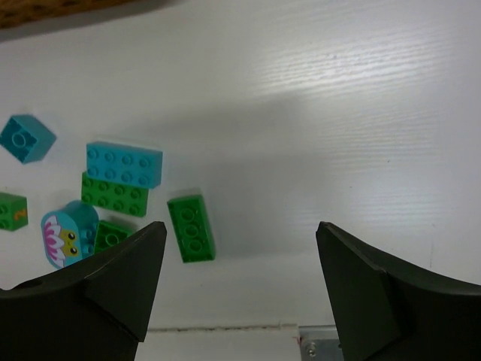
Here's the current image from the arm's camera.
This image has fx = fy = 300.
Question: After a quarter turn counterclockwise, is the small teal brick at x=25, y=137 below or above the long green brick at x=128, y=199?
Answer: Below.

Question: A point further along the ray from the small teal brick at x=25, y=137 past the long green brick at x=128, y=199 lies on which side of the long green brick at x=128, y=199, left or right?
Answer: Right.

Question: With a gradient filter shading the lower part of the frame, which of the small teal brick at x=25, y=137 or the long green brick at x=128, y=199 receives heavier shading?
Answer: The long green brick.

